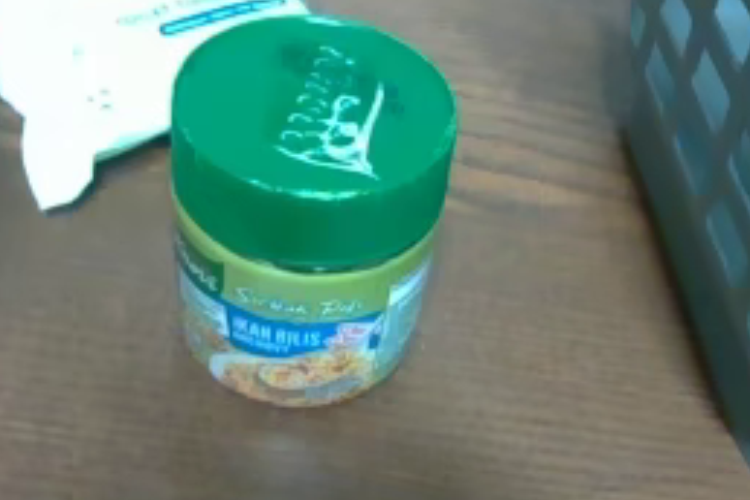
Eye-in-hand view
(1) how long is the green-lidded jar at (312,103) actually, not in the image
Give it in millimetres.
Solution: It comes to about 99 mm.
